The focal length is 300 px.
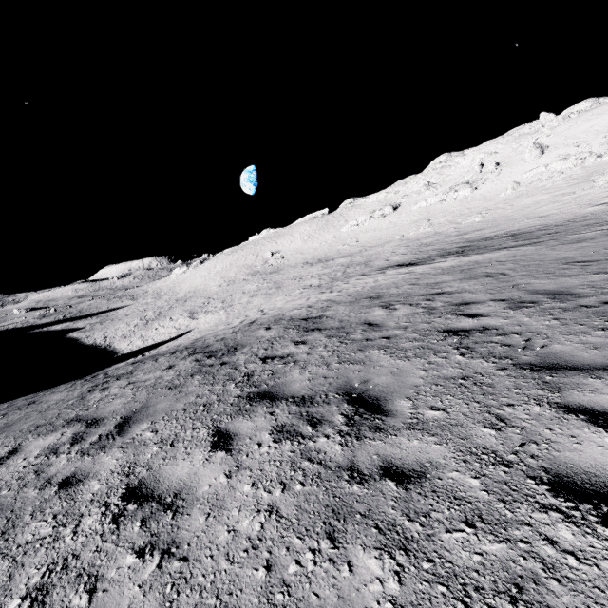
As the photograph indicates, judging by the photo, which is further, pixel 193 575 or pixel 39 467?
pixel 39 467

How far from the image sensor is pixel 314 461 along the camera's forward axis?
10.5 ft

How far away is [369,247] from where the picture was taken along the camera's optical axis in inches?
2069

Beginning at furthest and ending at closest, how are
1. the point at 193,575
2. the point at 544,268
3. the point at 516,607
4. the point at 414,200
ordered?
the point at 414,200 > the point at 544,268 > the point at 193,575 > the point at 516,607

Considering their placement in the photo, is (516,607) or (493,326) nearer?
(516,607)

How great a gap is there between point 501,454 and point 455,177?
71.7 meters

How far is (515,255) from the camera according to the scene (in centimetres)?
1435

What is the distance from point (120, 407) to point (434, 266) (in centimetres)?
1670

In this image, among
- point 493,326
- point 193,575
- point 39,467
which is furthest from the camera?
point 493,326

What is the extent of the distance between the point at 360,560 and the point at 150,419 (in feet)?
14.2

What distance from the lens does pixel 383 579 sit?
1974 mm

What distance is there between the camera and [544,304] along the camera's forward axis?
6395 mm

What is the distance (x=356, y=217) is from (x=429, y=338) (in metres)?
70.4

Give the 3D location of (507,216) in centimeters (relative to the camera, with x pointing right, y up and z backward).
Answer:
(2524, 1089, -3766)

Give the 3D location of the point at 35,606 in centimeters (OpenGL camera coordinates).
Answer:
(-206, -232, -233)

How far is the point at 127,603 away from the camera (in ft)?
7.16

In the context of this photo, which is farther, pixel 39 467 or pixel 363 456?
pixel 39 467

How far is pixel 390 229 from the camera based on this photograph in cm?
5756

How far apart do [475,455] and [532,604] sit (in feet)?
3.91

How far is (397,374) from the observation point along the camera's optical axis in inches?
187

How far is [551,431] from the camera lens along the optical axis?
9.44ft

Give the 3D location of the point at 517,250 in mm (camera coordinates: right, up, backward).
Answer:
(11192, 2817, -15953)

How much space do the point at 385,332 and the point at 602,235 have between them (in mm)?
14563
